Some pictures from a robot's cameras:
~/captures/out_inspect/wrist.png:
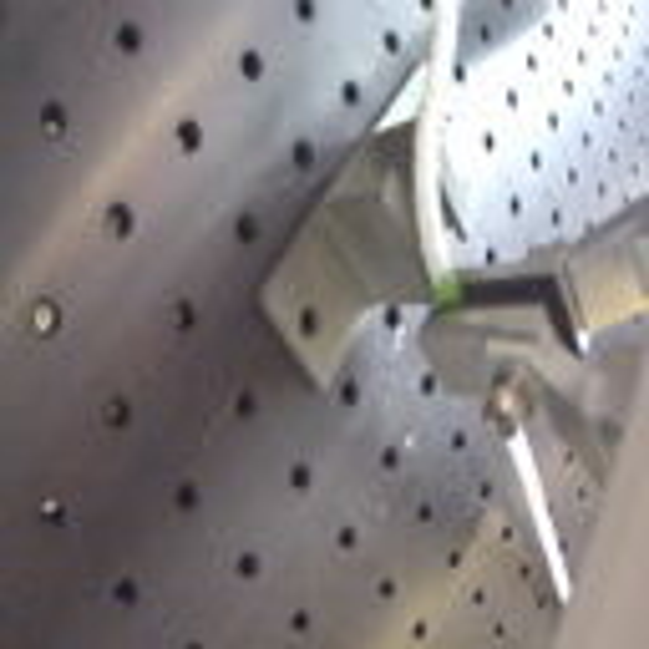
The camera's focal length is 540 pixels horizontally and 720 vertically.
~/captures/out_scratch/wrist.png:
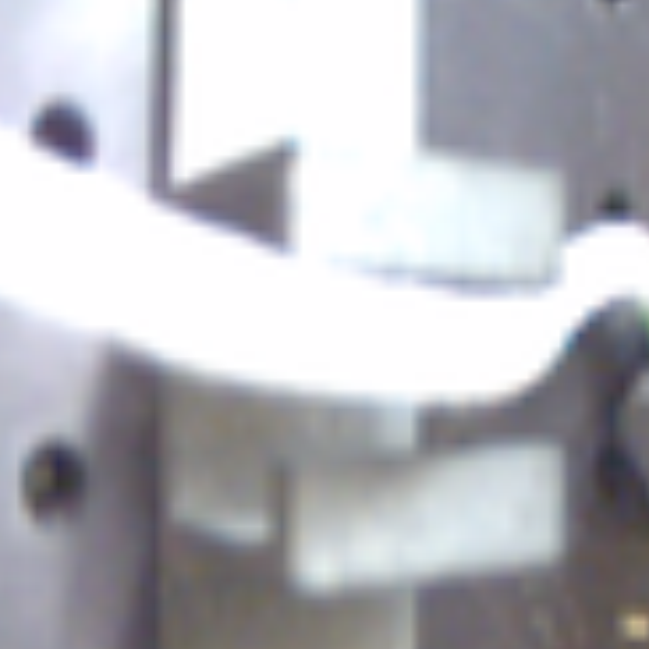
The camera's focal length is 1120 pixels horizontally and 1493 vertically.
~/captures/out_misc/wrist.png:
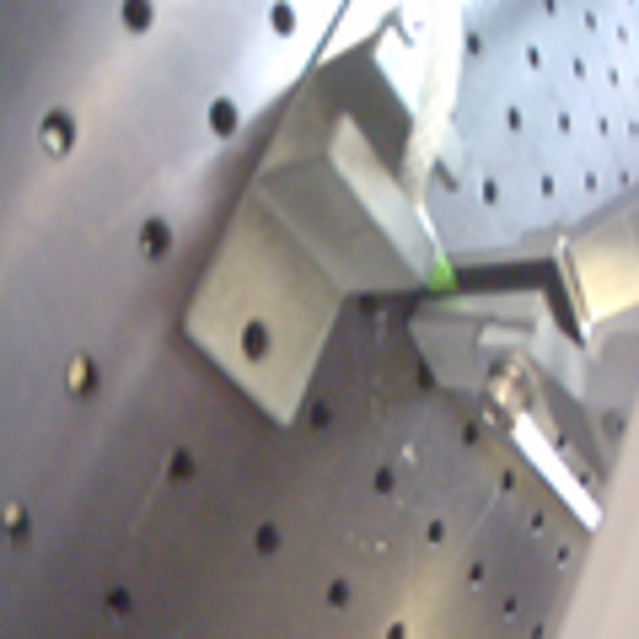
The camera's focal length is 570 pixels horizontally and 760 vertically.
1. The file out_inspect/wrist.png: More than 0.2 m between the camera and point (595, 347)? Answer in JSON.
{"value": true}
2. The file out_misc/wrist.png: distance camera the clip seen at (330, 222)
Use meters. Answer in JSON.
{"value_m": 0.11}
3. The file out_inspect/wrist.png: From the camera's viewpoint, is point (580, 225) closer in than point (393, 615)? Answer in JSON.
{"value": false}
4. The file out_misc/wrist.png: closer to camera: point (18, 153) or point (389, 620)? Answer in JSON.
{"value": "point (18, 153)"}
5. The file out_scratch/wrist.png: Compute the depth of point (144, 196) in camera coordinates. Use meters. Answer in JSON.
{"value_m": 0.11}
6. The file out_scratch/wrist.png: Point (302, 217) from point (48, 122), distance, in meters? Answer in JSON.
{"value_m": 0.04}
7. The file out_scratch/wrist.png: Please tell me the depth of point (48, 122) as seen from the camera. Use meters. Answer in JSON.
{"value_m": 0.12}
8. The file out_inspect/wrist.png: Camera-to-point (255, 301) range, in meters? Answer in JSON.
{"value_m": 0.14}
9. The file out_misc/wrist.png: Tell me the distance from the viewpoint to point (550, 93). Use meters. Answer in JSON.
{"value_m": 0.18}
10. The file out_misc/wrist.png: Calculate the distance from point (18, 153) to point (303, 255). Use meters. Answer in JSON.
{"value_m": 0.06}
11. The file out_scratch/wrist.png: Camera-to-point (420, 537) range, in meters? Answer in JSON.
{"value_m": 0.09}
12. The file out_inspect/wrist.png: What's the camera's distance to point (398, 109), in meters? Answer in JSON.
{"value_m": 0.16}
